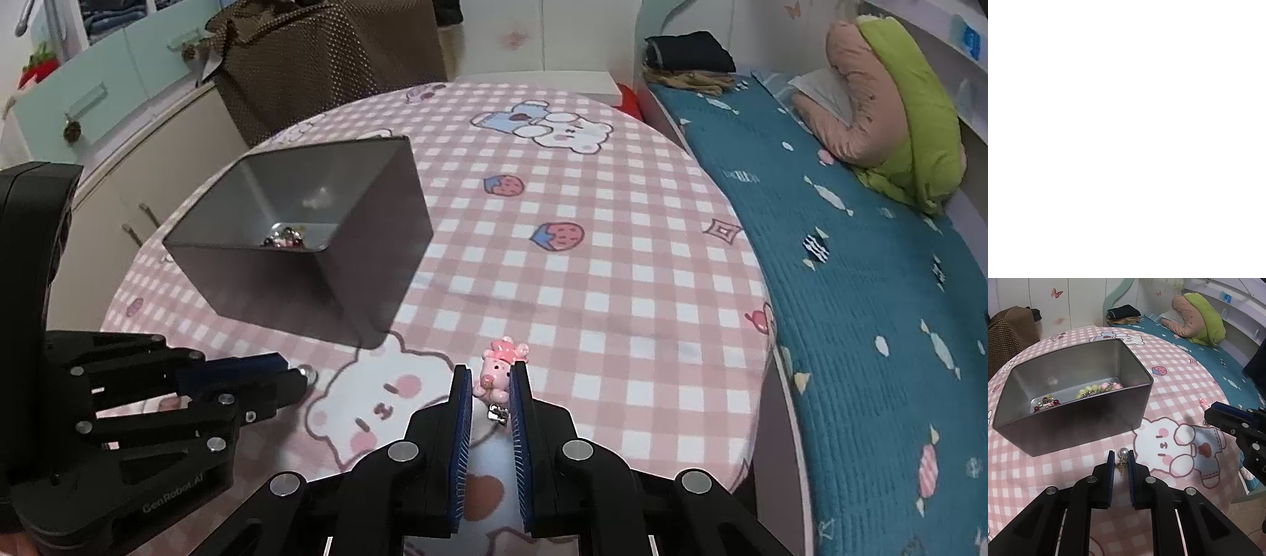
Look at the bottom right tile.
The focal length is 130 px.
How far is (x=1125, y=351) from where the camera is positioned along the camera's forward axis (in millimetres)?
138

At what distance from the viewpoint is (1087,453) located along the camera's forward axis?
0.133 meters

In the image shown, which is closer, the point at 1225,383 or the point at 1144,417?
the point at 1144,417

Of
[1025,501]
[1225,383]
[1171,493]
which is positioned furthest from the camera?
[1225,383]

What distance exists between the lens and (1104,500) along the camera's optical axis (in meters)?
0.064

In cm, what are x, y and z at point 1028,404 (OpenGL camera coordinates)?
(-14.3, 2.0, -15.3)

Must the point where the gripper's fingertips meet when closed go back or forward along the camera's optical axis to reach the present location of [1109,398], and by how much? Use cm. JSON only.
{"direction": "back", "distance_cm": 3.4}

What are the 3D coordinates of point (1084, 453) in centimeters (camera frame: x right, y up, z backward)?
(-4.6, -3.9, -13.3)

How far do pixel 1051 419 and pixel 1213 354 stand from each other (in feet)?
4.669

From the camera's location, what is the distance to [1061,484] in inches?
4.38

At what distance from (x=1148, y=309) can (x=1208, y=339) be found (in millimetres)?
883

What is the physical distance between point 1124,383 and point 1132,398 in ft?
0.263

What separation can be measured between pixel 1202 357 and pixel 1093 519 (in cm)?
119.2

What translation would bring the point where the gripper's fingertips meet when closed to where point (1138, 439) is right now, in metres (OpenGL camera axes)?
(0.017, 0.013, -0.018)

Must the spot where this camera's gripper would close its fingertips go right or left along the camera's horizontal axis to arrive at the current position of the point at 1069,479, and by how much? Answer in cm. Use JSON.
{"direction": "left", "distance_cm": 5.4}

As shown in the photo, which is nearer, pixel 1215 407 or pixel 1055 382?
pixel 1215 407

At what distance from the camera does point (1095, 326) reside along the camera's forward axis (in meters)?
1.210

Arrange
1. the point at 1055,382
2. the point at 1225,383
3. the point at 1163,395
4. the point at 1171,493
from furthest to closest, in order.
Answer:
the point at 1225,383
the point at 1163,395
the point at 1055,382
the point at 1171,493

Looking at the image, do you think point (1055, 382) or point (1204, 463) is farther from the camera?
point (1055, 382)

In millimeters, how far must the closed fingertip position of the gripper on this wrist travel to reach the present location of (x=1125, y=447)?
12

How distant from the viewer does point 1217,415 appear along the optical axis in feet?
0.362

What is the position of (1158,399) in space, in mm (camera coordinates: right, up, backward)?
(44, 25, -184)

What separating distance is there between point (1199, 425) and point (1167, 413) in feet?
0.161

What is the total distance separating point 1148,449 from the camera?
5.56 inches

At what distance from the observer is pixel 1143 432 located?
0.153 m

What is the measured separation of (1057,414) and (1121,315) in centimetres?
142.1

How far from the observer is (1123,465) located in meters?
0.129
